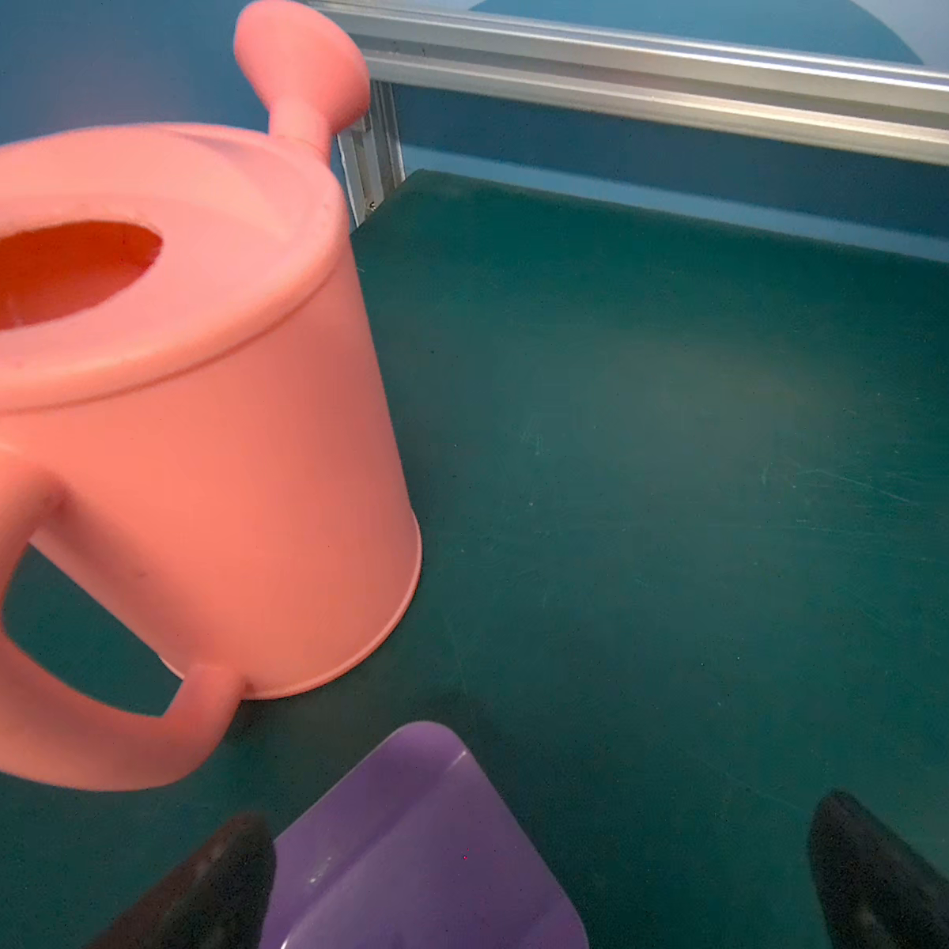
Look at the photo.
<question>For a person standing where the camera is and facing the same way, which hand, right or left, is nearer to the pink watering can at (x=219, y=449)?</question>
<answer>left</answer>
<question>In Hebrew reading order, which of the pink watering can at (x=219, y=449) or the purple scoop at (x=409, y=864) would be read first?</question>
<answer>the purple scoop</answer>
